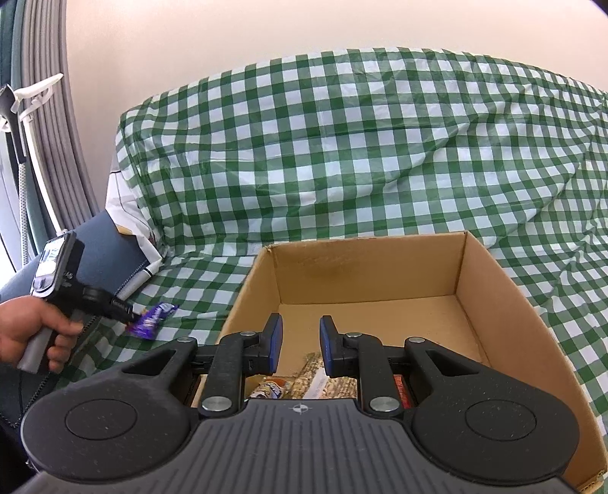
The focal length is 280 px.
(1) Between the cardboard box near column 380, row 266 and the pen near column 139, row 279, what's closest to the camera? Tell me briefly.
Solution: The cardboard box is the nearer one.
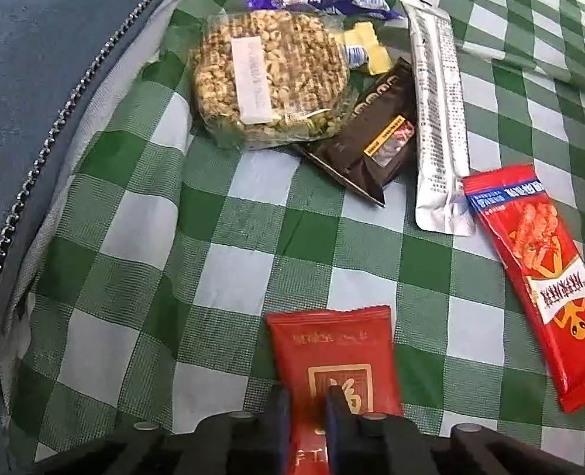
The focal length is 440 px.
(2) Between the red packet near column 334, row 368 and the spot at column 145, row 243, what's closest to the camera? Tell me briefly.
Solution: The red packet near column 334, row 368 is the nearer one.
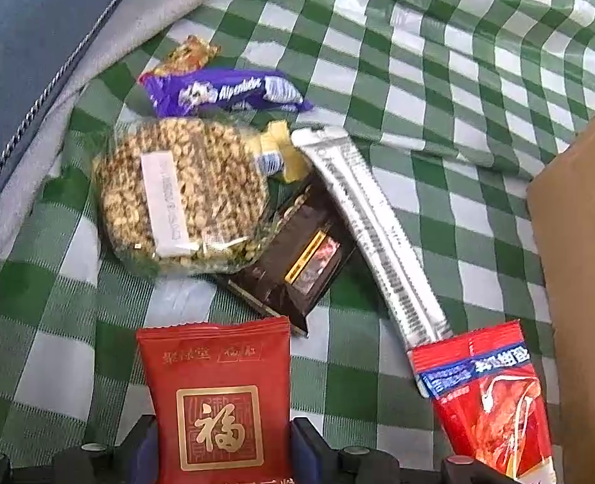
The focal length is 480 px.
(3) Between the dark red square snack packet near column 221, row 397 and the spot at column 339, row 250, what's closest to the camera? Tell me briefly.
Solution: The dark red square snack packet near column 221, row 397 is the nearer one.
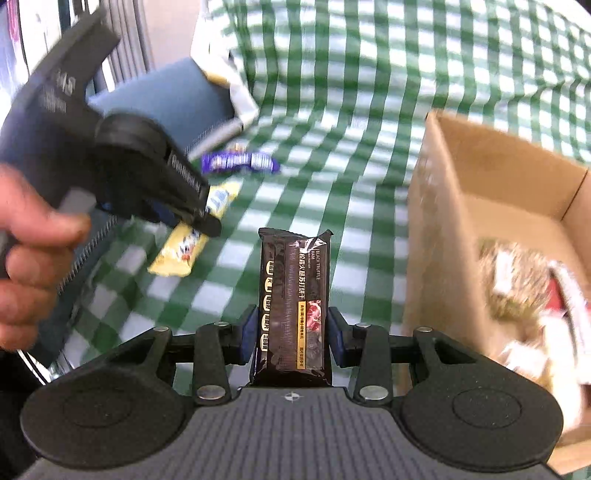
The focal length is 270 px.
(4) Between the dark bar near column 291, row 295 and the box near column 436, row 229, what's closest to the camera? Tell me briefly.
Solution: The dark bar is the nearer one.
